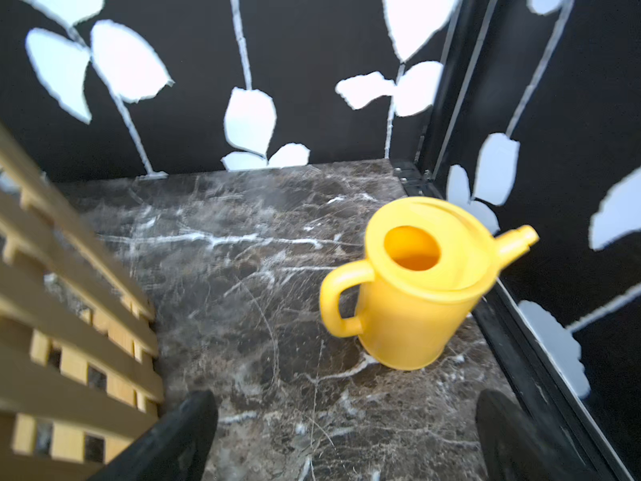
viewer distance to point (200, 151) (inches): 17
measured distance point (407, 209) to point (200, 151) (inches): 14
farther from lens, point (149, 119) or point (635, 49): point (149, 119)
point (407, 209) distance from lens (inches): 8
